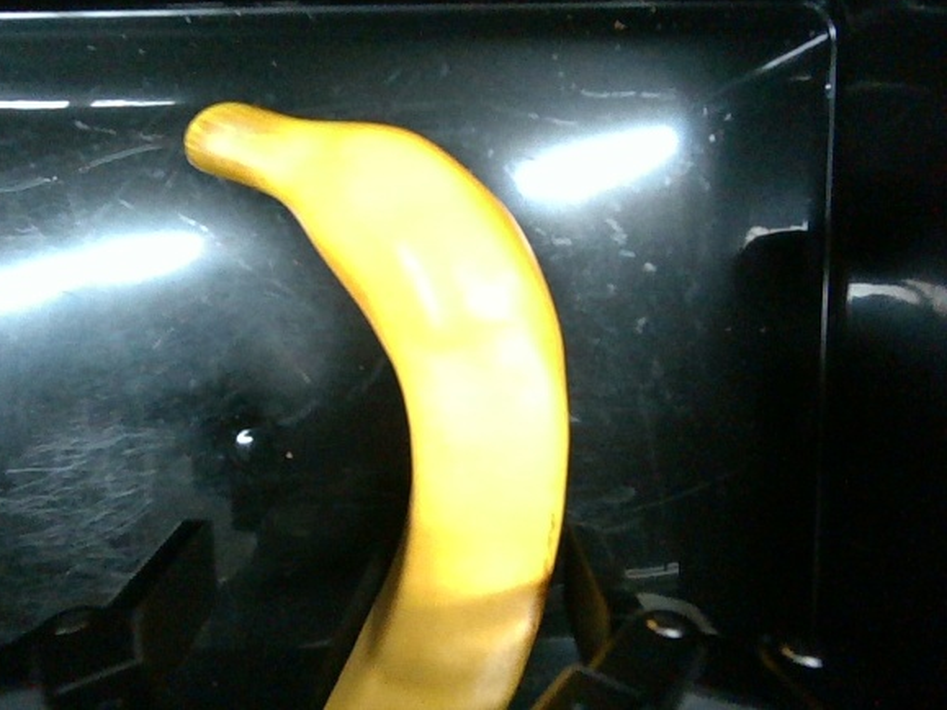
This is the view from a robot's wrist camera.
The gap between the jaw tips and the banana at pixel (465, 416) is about 63mm.
